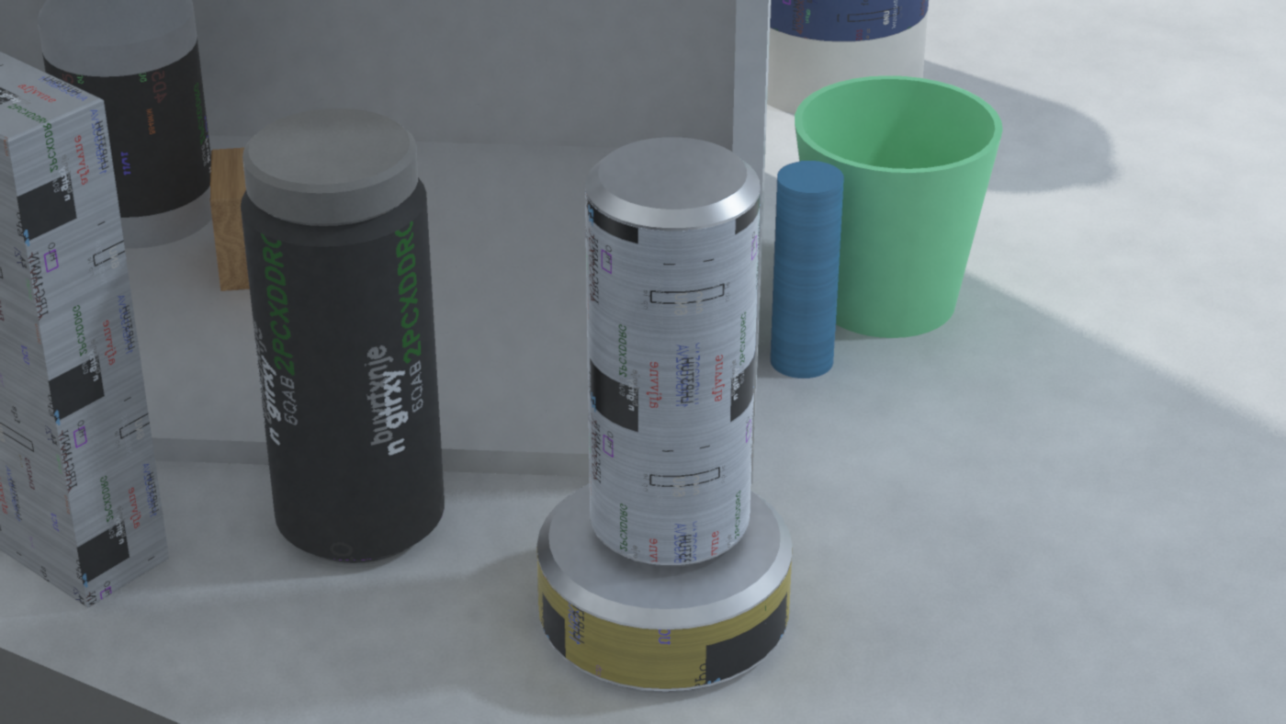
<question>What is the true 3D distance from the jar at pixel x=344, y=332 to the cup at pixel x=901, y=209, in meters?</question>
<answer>approx. 0.244 m</answer>
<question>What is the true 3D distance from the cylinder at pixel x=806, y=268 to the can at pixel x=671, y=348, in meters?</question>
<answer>approx. 0.189 m</answer>
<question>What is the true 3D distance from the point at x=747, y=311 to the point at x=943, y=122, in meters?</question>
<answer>approx. 0.262 m</answer>
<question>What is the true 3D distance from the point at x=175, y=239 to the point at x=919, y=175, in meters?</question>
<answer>approx. 0.318 m</answer>
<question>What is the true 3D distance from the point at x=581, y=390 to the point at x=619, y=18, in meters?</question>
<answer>approx. 0.205 m</answer>
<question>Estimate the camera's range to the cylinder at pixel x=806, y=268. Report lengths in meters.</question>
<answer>approx. 0.879 m</answer>
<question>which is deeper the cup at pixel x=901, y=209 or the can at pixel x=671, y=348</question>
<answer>the cup</answer>
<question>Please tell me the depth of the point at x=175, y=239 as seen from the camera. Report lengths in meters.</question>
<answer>approx. 0.974 m</answer>
